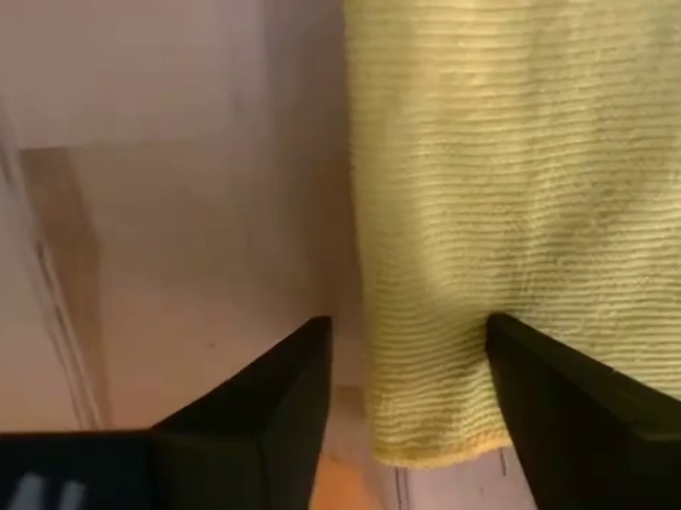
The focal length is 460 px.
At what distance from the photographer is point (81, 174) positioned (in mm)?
103

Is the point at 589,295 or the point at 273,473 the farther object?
the point at 589,295

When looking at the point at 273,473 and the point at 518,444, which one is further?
the point at 518,444

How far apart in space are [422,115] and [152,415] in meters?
0.103

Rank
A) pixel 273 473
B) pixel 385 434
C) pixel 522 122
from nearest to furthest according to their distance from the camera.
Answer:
1. pixel 273 473
2. pixel 522 122
3. pixel 385 434

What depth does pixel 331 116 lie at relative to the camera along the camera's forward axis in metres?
0.093

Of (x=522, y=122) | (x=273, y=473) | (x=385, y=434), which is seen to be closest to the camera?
(x=273, y=473)

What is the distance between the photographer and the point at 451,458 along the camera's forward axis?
0.349 ft

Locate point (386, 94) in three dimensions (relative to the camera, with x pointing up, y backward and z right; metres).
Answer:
(0.029, -0.083, 0.008)

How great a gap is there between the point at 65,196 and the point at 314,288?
59mm

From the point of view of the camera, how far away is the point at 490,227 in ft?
0.302

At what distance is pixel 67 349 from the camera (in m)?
0.120

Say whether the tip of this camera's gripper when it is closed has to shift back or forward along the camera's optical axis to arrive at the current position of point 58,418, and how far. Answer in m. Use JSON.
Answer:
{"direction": "forward", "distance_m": 0.021}

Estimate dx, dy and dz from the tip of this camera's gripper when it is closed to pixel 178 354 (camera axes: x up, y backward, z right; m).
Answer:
(-0.006, -0.009, -0.058)

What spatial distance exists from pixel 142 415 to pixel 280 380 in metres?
0.072

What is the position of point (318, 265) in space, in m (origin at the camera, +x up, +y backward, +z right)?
(-0.002, -0.104, -0.005)

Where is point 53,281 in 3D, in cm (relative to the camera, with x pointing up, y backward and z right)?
(-0.6, -11.3, -6.8)

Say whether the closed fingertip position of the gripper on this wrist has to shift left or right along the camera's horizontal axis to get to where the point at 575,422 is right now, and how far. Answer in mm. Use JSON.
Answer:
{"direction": "right", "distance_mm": 17}

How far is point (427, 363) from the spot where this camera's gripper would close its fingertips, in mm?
10

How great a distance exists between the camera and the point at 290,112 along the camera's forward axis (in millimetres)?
94

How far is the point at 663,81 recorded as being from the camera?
81 mm

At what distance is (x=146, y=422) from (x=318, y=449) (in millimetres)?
60

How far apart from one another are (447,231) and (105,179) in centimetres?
7.4

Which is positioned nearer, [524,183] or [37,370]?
[524,183]

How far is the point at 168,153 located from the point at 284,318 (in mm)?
44

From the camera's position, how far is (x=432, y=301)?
0.095 m

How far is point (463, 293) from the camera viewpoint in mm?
96
